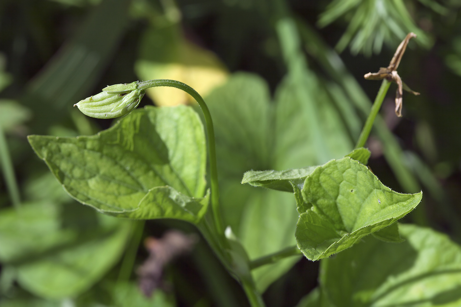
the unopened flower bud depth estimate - 103 millimeters
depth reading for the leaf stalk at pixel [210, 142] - 116 millimeters
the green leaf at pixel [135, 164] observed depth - 131 millimeters
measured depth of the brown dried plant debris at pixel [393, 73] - 115 millimeters
